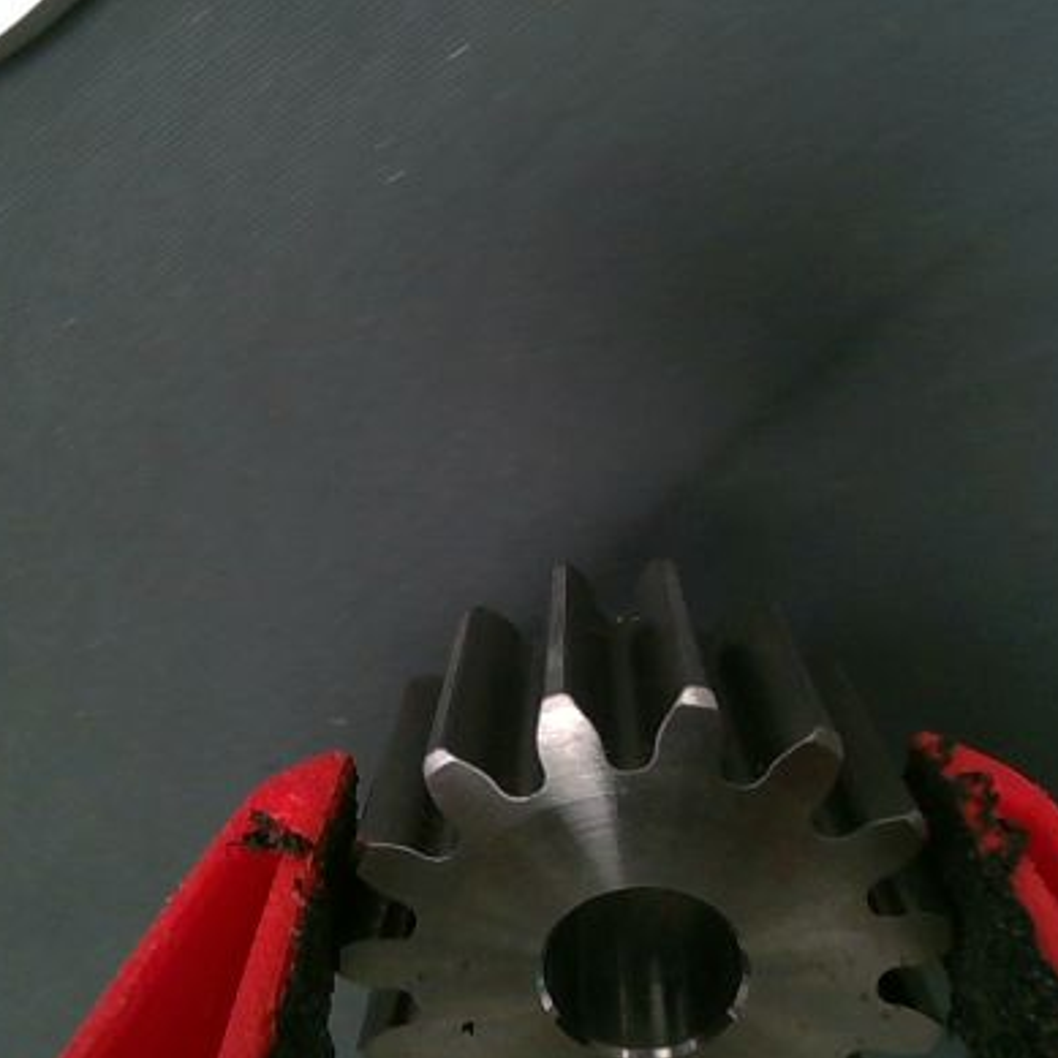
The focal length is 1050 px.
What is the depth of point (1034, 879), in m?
0.073
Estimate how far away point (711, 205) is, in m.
0.128
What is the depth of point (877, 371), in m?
0.135
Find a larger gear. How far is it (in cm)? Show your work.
Position in the image: (637, 926)
Edge pixels: (363, 864), (904, 864)
Apparent size = 904 − 363 = 541 px
Real size ≈ 4.1 cm
Distance = focal length × real size / apparent size = 1050 × 4.1 / 541 = 8.0 cm
